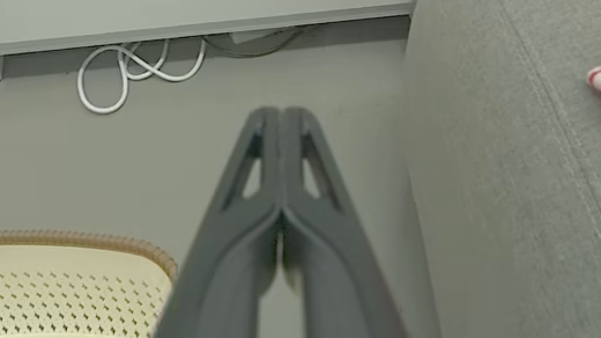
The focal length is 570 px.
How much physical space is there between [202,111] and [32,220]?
10.24 inches

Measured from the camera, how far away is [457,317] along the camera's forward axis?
38.3 centimetres

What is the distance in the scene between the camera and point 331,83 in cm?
81.9

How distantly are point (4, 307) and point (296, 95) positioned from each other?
448mm

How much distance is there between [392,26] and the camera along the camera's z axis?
0.897 metres

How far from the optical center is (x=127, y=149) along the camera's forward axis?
0.761m

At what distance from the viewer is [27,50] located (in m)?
0.826

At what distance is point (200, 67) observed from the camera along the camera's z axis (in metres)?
0.863

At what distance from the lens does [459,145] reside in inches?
14.50

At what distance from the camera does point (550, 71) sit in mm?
305

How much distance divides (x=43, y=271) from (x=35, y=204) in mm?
230

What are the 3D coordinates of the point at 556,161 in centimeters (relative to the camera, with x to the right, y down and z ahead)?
(12.4, -0.4, 27.8)

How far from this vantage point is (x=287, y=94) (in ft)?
2.648

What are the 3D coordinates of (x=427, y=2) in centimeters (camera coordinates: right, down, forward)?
(10.6, -14.0, 46.6)

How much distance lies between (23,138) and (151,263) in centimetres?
43.5

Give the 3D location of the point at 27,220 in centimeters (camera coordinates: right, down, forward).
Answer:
(-33.6, 6.3, 69.3)

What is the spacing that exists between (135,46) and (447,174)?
66.0cm

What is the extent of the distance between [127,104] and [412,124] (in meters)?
0.474
